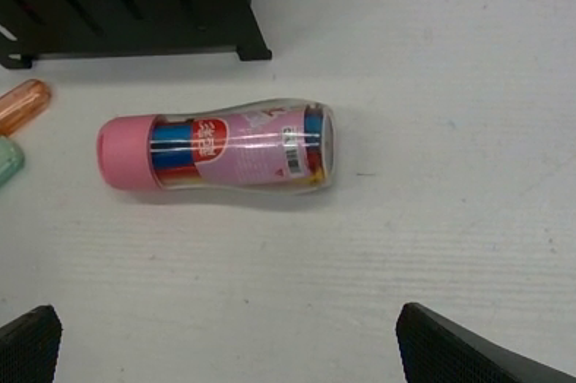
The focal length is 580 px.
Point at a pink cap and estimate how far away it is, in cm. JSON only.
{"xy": [123, 146], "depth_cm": 31.1}
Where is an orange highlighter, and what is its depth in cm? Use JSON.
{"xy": [25, 103], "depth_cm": 37.1}
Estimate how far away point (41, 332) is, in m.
0.138
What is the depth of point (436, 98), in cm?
31.0
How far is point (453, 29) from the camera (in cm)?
31.6
